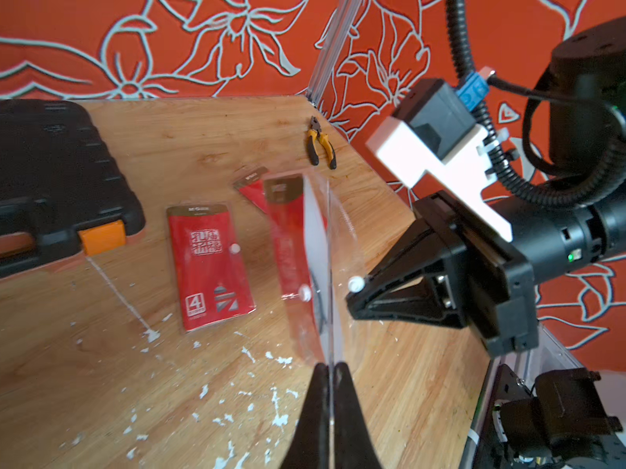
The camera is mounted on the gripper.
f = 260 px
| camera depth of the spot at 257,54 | 23 in |
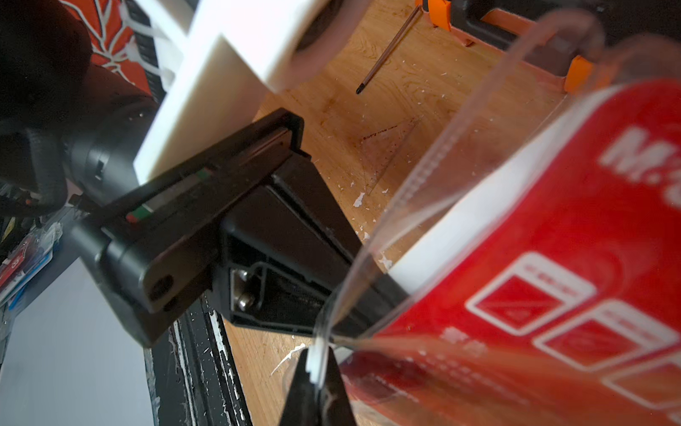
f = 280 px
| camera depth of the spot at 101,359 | 17 in |
